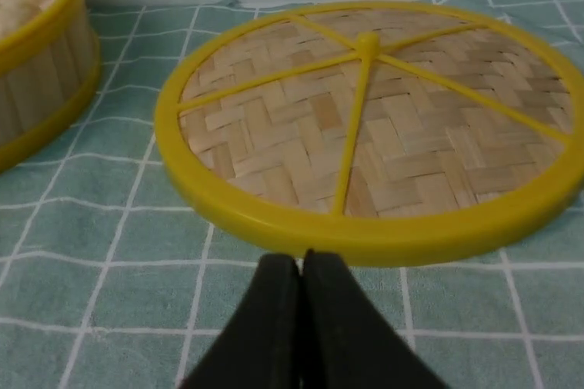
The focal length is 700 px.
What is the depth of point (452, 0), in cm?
55.0
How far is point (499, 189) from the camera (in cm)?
33.8
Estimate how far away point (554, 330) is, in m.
0.291
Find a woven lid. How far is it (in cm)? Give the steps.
Pixel: (370, 111)
Edge pixels: (175, 111), (573, 111)
Size in pixels = 573 − 175 = 398 px
True size ≈ 22.6 cm
Depth = focal length × true size ÷ size in pixels = 700 × 22.6 ÷ 398 = 39.7 cm
